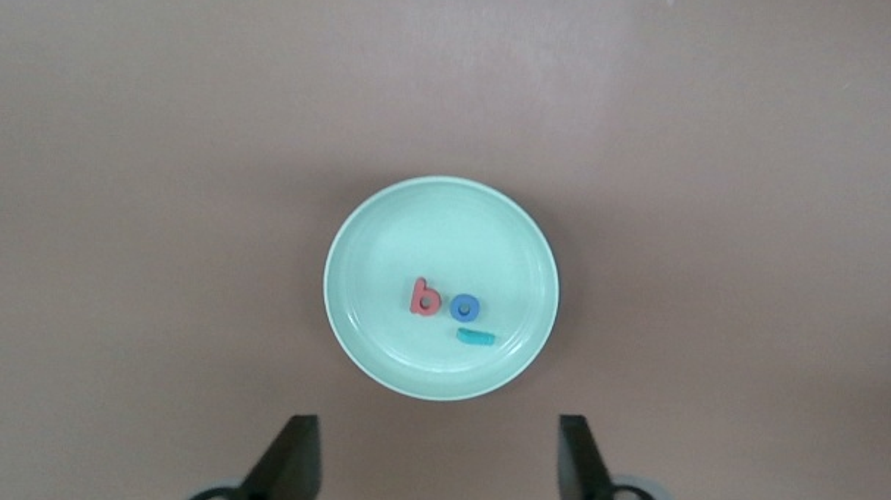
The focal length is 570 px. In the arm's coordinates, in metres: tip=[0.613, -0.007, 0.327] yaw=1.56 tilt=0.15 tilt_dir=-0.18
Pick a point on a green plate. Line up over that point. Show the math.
Green plate: pixel (448, 232)
Spot straight below the gripper: (471, 206)
Gap right in the image ~ -0.021 m
Gap up in the image ~ -0.022 m
Image right, in the arm's axes = (cos(yaw), sin(yaw)) = (cos(1.56), sin(1.56)) = (0.011, 1.000)
Image up, in the arm's axes = (-sin(yaw), cos(yaw)) = (-1.000, 0.011)
Move = gap right * image right + gap up * image up = -0.021 * (0.011, 1.000) + (-0.022) * (-1.000, 0.011) = (0.022, -0.021) m
Target = tip + move = (0.613, -0.007) + (0.022, -0.021) = (0.635, -0.028) m
Distance to move = sqrt(0.022**2 + (-0.021)**2) = 0.030 m
Lined up before moving (within 0.02 m)? 0.030 >= 0.02, so no
